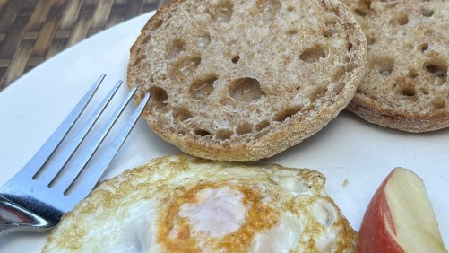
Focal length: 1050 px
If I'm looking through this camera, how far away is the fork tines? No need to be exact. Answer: about 0.37 meters
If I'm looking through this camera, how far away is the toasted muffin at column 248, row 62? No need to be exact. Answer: about 0.39 meters
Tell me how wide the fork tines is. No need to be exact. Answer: about 0.02 meters
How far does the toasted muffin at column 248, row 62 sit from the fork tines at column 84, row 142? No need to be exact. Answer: about 0.07 meters
